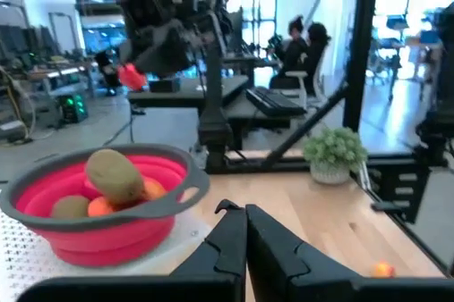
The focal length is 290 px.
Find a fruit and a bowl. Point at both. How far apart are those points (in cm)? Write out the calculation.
Fruit: pixel (71, 206), depth ≈ 31.7 cm
Bowl: pixel (107, 240), depth ≈ 25.9 cm
Gap across the image ≈ 6.5 cm
Depth gap = 31.7 - 25.9 = 5.8 cm
Distance = √(gap across the image² + depth gap²) = √(6.5² + 5.8²) = 8.7 cm
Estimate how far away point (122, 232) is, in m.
0.26
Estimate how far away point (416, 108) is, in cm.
442.1
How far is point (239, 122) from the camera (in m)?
1.17
